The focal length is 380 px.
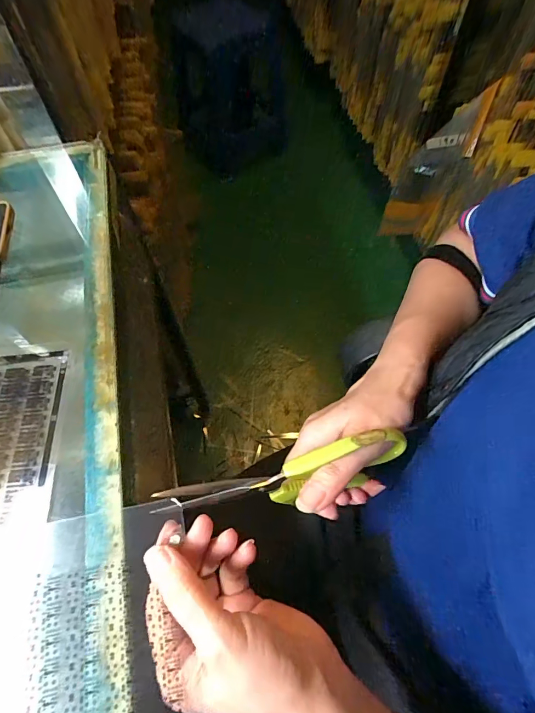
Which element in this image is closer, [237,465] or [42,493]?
[42,493]

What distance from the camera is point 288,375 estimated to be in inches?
46.54

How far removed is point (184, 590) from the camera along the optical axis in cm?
19.9

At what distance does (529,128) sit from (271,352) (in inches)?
31.22

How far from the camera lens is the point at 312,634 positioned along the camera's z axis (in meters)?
0.224

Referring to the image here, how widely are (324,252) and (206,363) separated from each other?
0.502m

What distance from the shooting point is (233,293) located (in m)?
1.154

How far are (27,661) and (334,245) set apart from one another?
1157mm

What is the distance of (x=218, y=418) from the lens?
1.092 metres

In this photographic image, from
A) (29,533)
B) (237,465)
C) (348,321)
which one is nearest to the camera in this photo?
(29,533)

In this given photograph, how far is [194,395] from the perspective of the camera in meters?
1.108

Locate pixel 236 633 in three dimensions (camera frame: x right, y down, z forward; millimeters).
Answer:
(-15, 136, 188)

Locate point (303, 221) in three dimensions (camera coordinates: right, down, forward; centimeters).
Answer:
(12.3, -45.6, 129.5)

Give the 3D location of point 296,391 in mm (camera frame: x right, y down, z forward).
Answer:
(87, 107, 1162)

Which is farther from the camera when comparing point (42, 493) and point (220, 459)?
point (220, 459)

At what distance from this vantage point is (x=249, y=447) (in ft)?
3.476

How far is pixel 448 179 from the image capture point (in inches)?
38.79

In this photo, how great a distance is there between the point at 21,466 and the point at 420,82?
1291 mm

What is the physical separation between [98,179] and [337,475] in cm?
38.1

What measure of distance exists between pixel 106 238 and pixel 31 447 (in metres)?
0.205

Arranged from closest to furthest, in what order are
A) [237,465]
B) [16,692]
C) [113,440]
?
[16,692]
[113,440]
[237,465]

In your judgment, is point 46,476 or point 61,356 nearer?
point 46,476

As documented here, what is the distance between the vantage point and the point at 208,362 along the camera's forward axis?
3.782 feet
